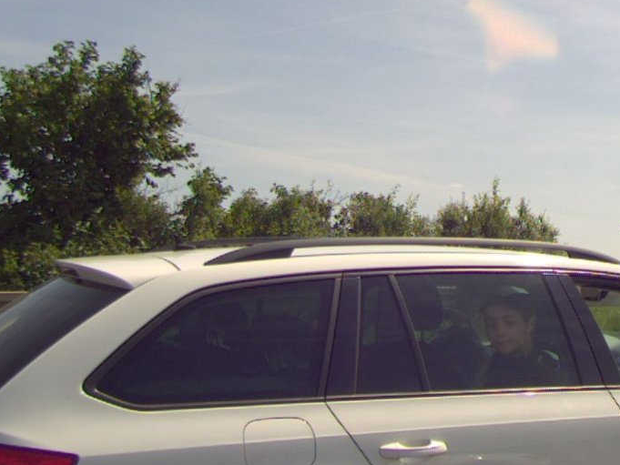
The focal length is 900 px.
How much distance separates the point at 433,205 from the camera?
17780mm

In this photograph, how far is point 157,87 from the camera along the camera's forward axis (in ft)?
51.9

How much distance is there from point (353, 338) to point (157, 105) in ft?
40.1

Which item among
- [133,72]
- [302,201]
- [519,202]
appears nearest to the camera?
[133,72]

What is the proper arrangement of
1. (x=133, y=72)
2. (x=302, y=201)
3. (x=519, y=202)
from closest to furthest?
(x=133, y=72), (x=302, y=201), (x=519, y=202)

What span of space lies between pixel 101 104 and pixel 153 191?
194cm

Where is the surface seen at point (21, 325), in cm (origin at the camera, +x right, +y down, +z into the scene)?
(-74, 23, 245)

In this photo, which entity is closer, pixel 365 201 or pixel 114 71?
pixel 114 71

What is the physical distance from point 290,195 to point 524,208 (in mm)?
5330

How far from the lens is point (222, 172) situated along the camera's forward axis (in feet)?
53.8

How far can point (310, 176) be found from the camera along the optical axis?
1676cm

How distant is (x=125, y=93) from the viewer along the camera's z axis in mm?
14902

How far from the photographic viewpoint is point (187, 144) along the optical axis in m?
16.8

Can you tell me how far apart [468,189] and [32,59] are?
856cm

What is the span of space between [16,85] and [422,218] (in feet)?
24.6

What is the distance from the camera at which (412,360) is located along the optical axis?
4.03 metres

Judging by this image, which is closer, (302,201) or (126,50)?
(126,50)

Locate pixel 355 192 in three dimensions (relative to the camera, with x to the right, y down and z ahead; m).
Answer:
(0.88, -0.71, 16.85)

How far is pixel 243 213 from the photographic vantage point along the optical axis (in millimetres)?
15643

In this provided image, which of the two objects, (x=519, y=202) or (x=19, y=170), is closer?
(x=19, y=170)

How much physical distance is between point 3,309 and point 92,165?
13250 mm

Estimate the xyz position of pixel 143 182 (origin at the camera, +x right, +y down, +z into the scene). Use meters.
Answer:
(-2.75, -0.80, 15.49)

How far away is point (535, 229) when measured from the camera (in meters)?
18.1
